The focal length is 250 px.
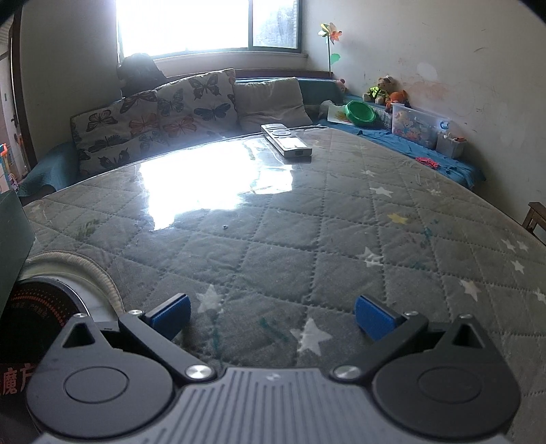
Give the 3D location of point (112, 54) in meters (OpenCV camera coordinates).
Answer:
(-1.110, -1.253, 1.128)

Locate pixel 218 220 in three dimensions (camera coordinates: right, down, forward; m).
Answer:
(-0.048, -0.014, 0.216)

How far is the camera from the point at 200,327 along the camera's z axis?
0.131 m

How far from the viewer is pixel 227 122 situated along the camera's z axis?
1617mm

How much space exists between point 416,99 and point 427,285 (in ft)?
7.076

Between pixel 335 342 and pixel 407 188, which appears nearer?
pixel 335 342

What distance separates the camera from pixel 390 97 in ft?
5.633

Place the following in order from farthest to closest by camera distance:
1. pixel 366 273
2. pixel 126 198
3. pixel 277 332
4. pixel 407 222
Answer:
pixel 126 198 > pixel 407 222 > pixel 366 273 > pixel 277 332

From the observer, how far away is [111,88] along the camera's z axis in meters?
1.270

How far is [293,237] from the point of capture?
0.643 feet

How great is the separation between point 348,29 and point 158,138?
207.7 cm

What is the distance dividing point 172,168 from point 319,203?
0.673ft

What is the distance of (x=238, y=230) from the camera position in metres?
0.204

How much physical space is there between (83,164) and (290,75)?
6.621 ft

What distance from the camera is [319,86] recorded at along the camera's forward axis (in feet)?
6.400

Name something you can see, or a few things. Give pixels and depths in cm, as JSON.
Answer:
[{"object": "quilted table cover", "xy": [307, 222], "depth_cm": 21.3}, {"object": "remote control", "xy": [285, 139], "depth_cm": 37.3}, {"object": "butterfly cushions", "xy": [153, 119], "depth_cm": 135.1}]

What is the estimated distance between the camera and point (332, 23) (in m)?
1.760

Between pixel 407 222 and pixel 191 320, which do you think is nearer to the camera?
pixel 191 320
